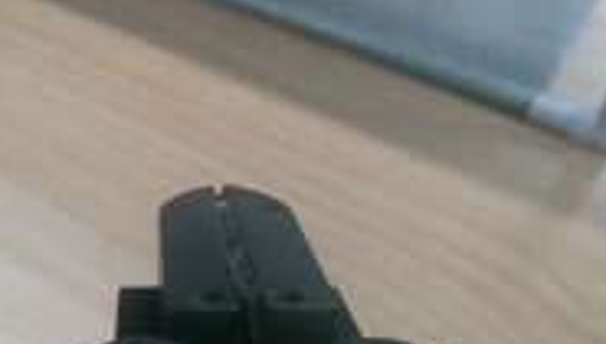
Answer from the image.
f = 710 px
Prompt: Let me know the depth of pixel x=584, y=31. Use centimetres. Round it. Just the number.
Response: 36

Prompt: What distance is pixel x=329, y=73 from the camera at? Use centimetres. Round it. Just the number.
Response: 33

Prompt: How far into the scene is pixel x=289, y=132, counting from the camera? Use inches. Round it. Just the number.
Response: 12

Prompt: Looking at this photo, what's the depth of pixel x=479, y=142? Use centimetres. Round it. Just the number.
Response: 31

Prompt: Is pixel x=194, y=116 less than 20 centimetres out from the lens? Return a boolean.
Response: False

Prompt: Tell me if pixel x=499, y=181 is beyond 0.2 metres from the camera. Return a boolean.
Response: True

